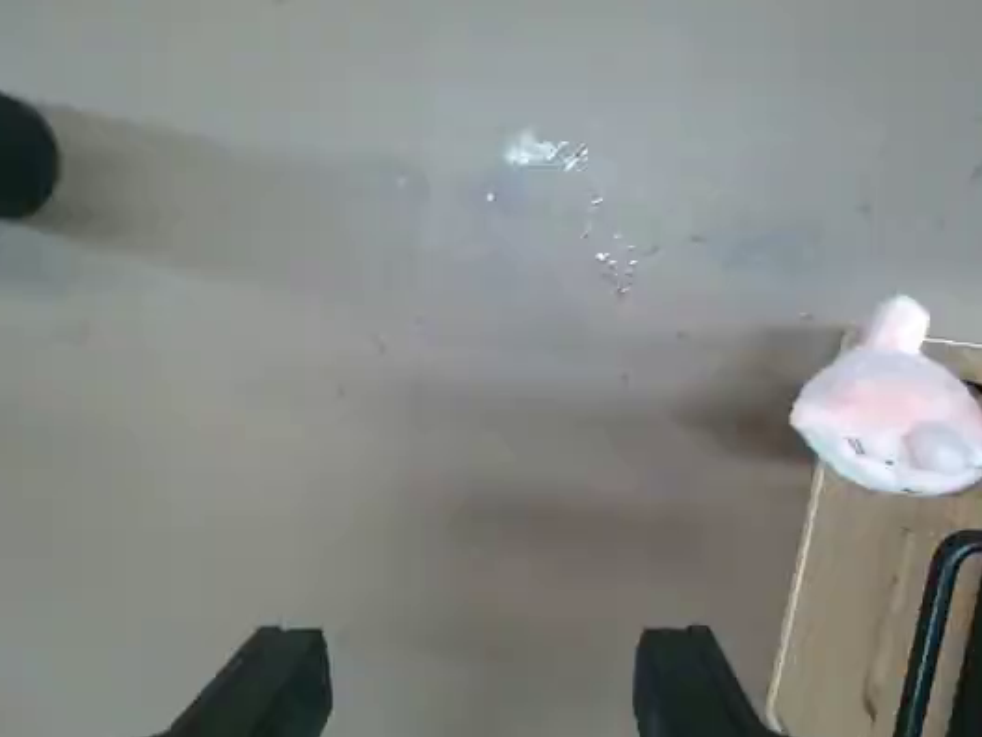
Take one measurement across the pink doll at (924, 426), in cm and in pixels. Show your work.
Actual span ≈ 6.6 cm
Edge pixels: (854, 483), (969, 391)
Span in pixels = √((969 − 854)² + (483 − 391)²) = 147 px
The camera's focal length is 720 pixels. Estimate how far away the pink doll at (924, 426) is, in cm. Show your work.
Distance = focal length × actual span / span in pixels = 720 × 6.6 / 147 = 32.3 cm
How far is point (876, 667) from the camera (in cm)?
44.7
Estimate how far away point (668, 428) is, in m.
0.58
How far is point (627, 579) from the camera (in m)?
0.61
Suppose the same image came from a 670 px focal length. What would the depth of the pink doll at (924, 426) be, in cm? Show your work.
Distance = focal length × actual span / span in pixels = 670 × 6.6 / 147 = 30.1 cm
